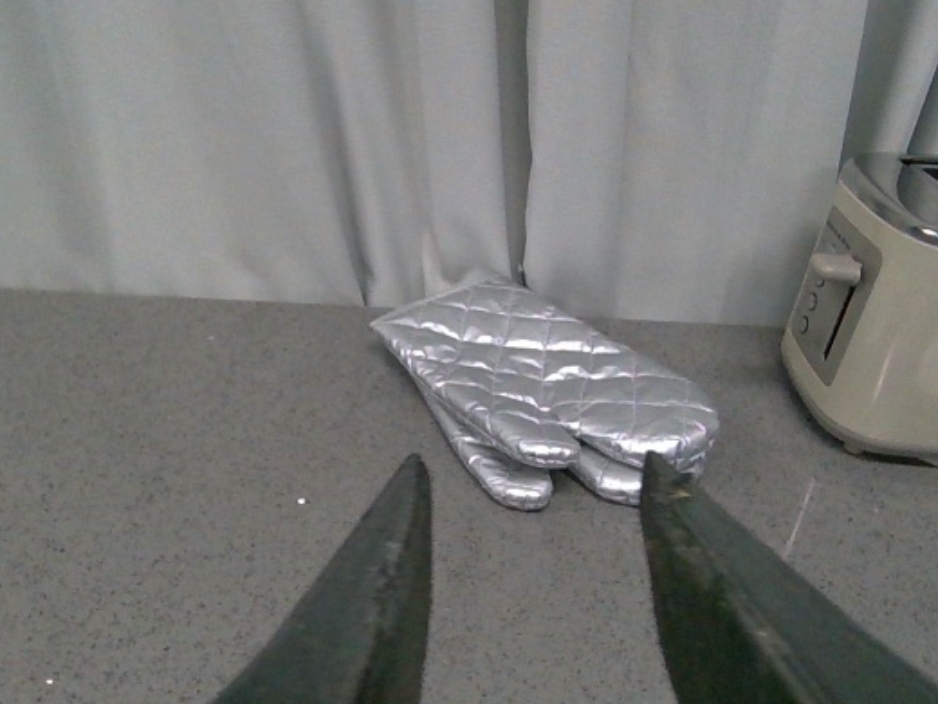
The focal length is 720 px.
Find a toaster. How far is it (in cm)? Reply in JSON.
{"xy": [908, 340], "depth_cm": 47.6}
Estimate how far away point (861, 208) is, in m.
0.491
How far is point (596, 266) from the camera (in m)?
0.665
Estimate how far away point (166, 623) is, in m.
0.402
